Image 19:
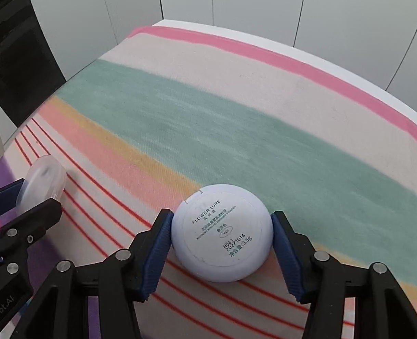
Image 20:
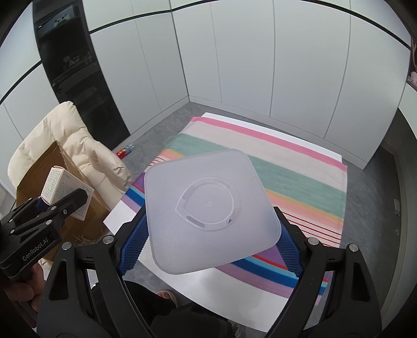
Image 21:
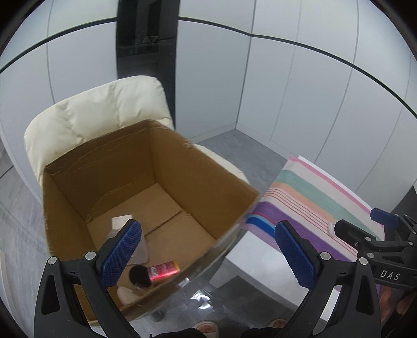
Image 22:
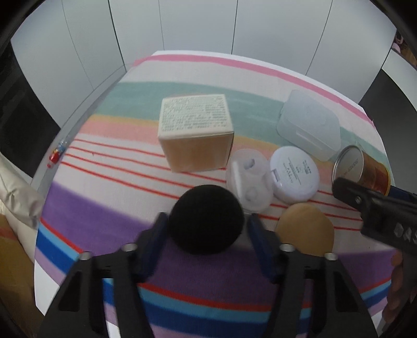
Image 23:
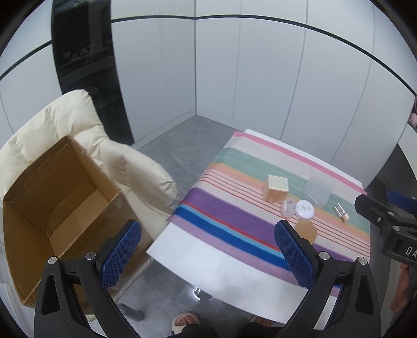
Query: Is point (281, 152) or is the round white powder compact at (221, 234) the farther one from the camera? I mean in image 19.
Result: point (281, 152)
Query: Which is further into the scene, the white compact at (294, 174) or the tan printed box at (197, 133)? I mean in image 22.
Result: white compact
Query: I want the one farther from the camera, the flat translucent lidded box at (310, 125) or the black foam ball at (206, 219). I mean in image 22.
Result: flat translucent lidded box
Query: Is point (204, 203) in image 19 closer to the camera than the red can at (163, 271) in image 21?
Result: yep
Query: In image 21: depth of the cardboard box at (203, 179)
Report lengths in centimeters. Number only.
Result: 29.4
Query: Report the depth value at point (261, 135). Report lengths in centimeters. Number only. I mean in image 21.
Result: 147.9
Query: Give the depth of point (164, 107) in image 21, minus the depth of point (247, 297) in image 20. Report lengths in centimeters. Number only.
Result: 27.6
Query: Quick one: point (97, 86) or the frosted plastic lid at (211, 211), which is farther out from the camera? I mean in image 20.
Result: point (97, 86)
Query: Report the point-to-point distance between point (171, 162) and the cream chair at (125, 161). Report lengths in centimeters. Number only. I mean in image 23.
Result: 75.2
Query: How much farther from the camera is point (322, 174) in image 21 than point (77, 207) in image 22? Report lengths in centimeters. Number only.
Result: 41.5
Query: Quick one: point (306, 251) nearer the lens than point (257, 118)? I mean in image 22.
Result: yep
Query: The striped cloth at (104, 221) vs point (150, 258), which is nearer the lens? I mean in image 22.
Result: point (150, 258)
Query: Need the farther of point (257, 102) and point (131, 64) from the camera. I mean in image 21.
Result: point (257, 102)
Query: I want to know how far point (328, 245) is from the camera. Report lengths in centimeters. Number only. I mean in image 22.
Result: 10.0
